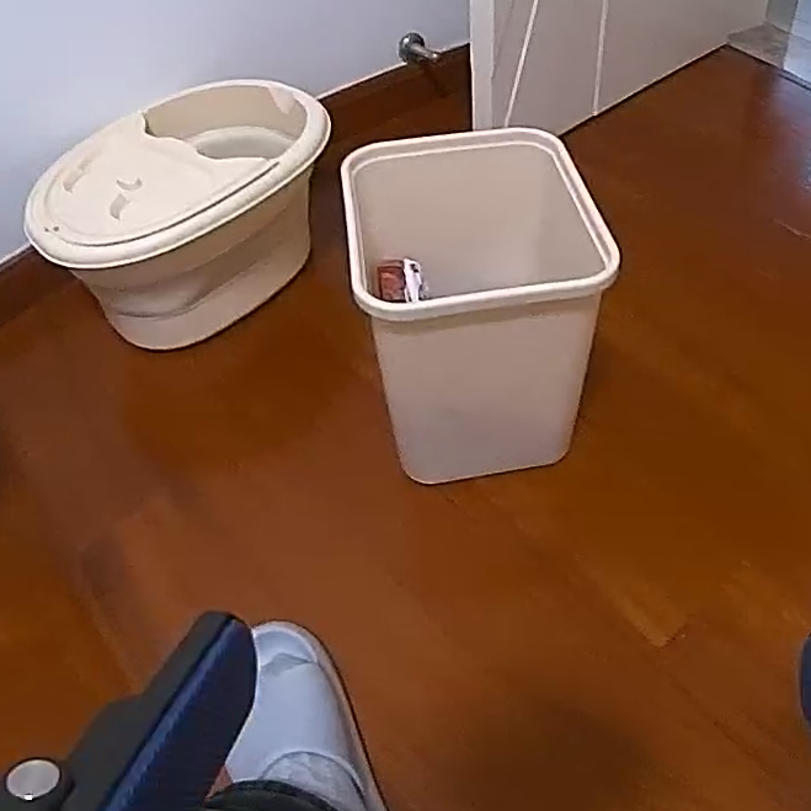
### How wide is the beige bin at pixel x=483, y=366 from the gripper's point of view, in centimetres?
18.2 cm

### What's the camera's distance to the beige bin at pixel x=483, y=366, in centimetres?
60.3 cm

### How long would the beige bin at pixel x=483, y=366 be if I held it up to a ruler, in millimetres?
324 mm

